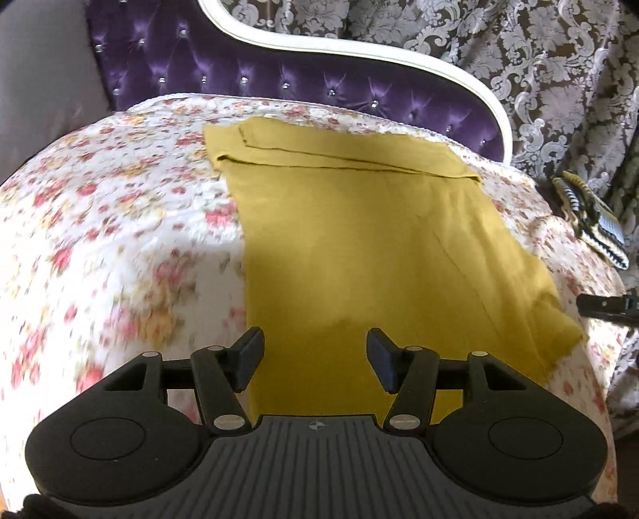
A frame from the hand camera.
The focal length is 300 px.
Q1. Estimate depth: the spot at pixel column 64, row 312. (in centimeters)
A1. 14.9 cm

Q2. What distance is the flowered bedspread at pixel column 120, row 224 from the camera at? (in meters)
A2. 0.212 m

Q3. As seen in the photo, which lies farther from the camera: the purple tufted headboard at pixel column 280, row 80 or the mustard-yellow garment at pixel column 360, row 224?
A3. the purple tufted headboard

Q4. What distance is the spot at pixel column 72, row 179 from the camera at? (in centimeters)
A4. 25.3 cm

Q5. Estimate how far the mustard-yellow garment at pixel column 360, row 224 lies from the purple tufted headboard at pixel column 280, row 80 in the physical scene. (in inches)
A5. 17.9 in

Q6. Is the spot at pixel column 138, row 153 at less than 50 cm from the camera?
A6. yes

